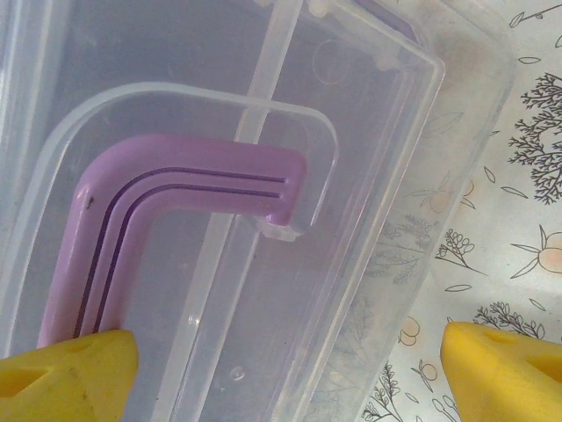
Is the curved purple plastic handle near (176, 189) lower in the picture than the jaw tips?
No.
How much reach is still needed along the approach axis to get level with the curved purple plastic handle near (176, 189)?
Approx. 1.4 cm.
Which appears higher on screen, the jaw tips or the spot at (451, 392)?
The jaw tips.
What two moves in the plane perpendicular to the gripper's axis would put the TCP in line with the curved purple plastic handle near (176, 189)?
2.9 cm left; 3.9 cm up.
